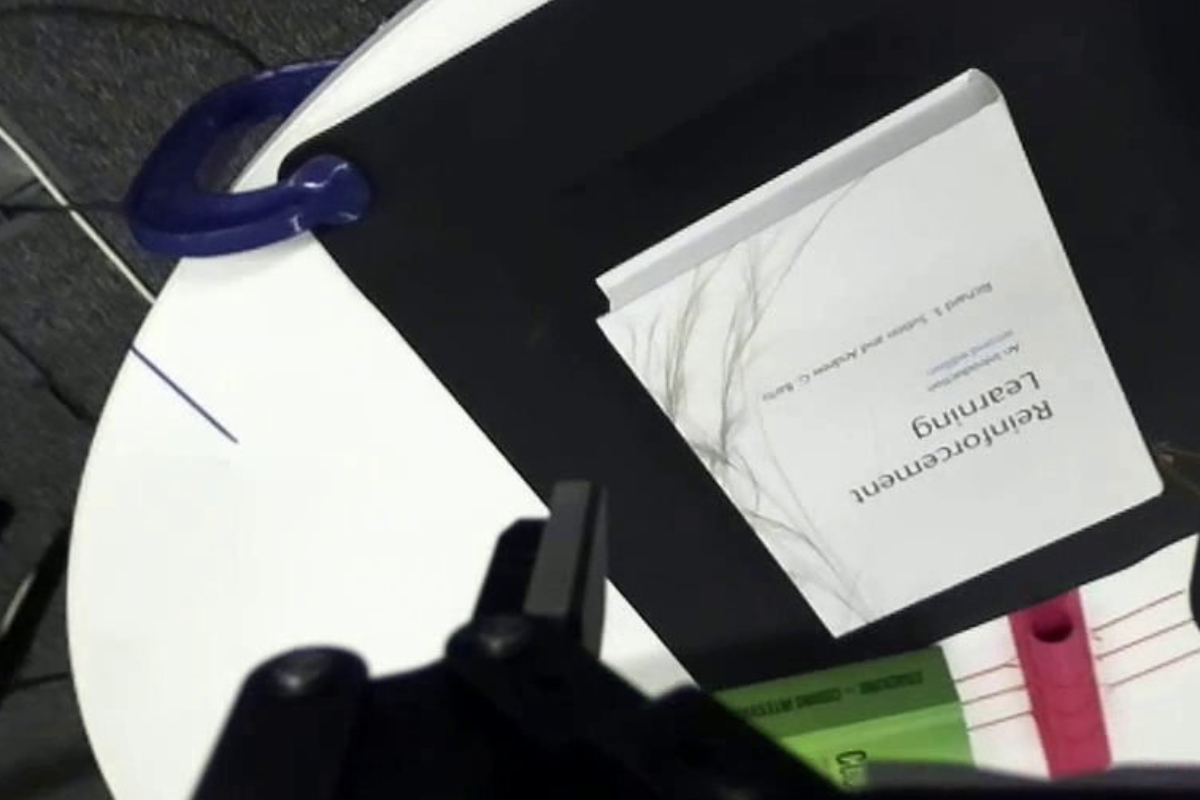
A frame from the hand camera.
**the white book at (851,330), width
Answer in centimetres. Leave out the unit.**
18.3

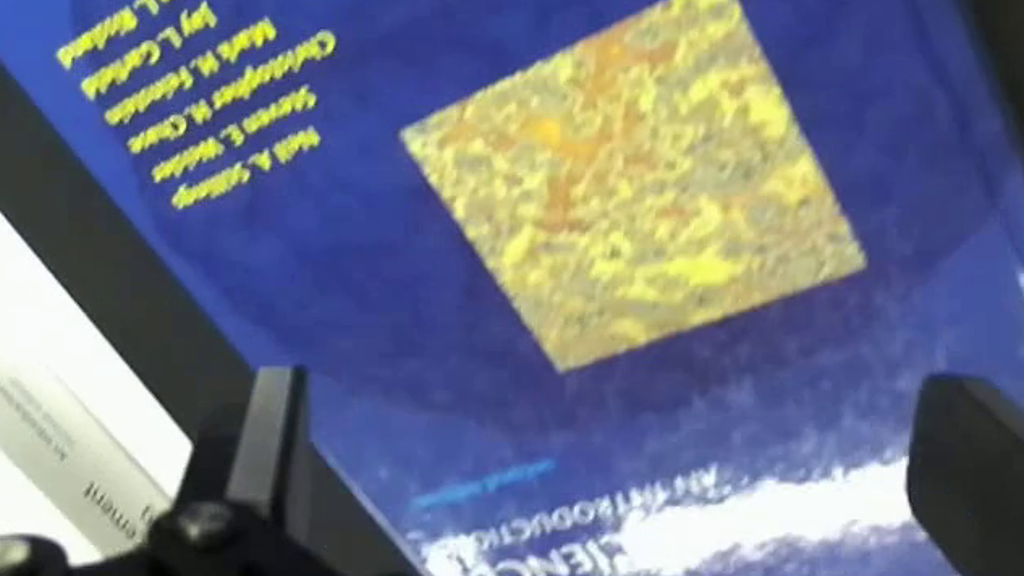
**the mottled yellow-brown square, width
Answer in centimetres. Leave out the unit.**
7.3

